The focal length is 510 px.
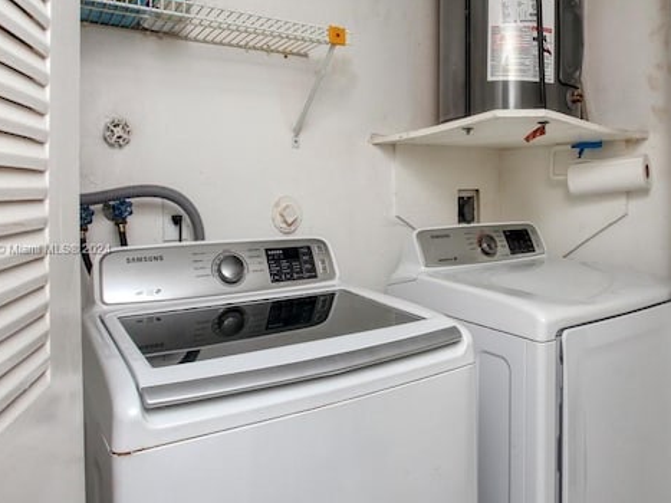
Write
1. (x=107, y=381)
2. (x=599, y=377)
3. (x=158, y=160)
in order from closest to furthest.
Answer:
1. (x=107, y=381)
2. (x=599, y=377)
3. (x=158, y=160)

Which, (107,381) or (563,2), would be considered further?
(563,2)

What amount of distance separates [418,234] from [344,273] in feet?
1.25

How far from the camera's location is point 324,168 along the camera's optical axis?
6.29 ft

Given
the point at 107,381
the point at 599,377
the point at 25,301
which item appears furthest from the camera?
the point at 599,377

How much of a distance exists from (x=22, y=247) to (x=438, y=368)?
0.77 m

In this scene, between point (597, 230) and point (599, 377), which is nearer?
point (599, 377)

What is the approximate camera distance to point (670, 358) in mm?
1452

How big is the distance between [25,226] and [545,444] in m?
1.16

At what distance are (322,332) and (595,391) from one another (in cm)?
75

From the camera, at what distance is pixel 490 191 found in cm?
236

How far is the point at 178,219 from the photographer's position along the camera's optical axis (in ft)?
5.53

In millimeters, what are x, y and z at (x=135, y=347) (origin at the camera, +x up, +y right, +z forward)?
(-187, -386, 1034)

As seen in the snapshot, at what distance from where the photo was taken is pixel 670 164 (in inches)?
66.7

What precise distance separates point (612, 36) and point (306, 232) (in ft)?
4.65

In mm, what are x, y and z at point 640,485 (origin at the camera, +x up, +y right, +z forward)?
(-675, 880, 1391)

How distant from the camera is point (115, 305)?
52.2 inches

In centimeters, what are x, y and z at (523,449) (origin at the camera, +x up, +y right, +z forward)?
(-50, 47, 124)

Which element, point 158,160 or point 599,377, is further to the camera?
point 158,160

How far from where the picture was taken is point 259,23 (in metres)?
1.68

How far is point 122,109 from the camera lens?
63.2 inches

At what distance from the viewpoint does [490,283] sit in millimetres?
1511

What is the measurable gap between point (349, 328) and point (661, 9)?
1.64m
